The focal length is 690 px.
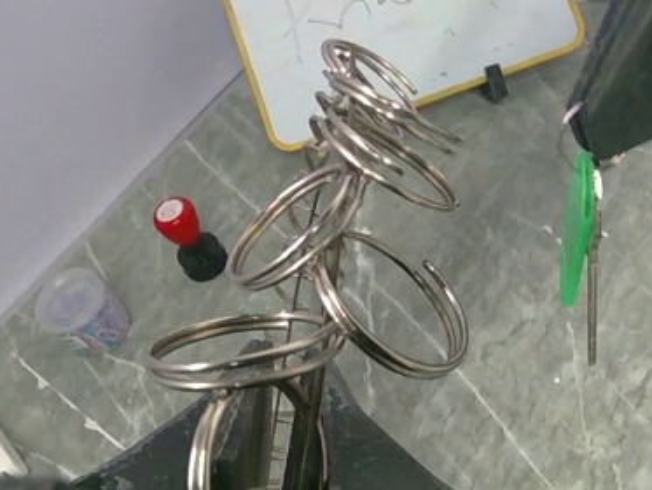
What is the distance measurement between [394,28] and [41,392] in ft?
1.479

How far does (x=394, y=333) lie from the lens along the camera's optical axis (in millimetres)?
517

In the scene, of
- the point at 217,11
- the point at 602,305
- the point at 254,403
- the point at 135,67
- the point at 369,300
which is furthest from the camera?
the point at 217,11

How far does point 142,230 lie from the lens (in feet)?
2.187

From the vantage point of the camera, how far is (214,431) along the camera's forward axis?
0.095m

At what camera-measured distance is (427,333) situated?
510 millimetres

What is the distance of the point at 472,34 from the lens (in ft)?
2.074

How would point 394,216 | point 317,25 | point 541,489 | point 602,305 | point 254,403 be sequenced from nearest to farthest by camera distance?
point 254,403 → point 541,489 → point 602,305 → point 394,216 → point 317,25

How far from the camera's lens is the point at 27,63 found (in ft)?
1.984

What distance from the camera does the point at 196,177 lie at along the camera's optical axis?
692 mm

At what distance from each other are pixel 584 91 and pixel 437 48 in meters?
0.506

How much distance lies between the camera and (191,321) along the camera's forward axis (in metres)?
0.579

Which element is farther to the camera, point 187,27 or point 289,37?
point 187,27

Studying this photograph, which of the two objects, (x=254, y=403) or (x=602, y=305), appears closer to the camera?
(x=254, y=403)

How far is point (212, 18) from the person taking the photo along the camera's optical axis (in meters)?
0.744

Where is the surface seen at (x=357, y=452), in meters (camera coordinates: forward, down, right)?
(0.088, 0.027, 0.004)

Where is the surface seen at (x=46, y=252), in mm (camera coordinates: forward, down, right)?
(683, 8, -280)

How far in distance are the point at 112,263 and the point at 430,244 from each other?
0.993ft

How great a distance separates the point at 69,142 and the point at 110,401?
0.263 metres

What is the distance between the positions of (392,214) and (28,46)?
0.348 m

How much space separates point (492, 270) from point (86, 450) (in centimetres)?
34.7

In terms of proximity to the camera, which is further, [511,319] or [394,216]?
[394,216]

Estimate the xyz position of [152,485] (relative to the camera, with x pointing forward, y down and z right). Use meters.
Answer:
(0.076, 0.027, -0.020)
